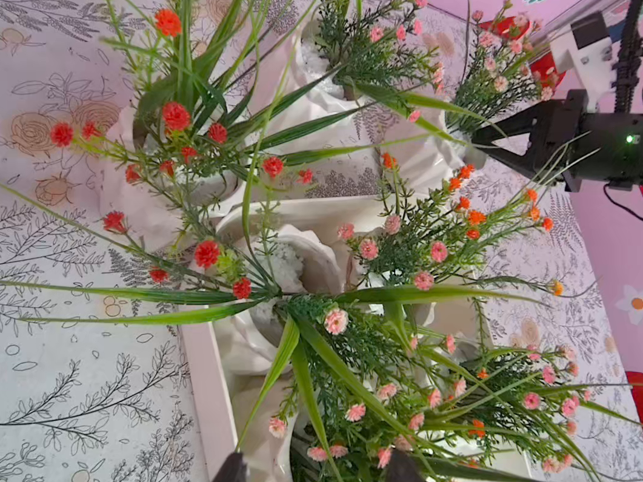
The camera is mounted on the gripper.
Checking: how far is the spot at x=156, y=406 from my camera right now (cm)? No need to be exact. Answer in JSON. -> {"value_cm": 27}
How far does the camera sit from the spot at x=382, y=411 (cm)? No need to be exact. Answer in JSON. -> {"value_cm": 18}
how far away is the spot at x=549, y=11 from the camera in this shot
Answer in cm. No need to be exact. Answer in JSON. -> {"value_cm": 71}
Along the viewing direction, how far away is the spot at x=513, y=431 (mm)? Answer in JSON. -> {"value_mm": 268}
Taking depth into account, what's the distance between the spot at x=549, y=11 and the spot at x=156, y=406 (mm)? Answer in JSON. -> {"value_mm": 827}
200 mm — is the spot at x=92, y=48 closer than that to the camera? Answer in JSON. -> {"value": false}
